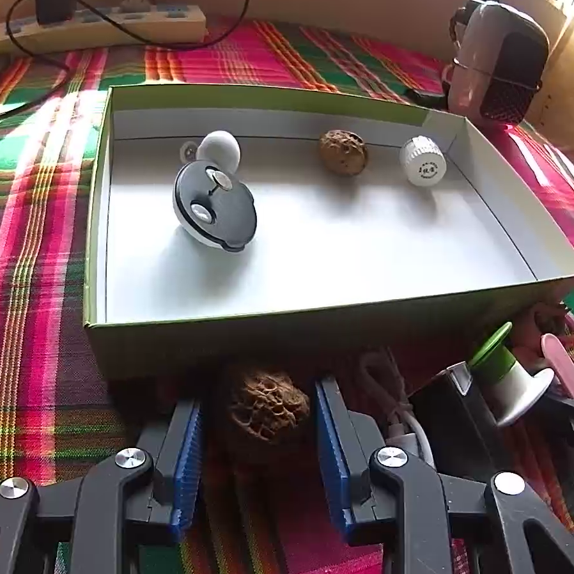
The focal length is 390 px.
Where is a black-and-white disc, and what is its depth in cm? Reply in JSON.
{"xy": [213, 205], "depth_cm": 15.7}
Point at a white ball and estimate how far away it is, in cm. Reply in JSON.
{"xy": [222, 147], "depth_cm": 17.7}
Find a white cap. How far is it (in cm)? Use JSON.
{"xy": [422, 162], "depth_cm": 21.3}
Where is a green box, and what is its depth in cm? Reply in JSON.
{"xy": [322, 318], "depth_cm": 11.6}
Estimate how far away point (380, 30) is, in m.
0.465
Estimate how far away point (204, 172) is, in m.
0.163
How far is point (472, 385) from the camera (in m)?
0.118
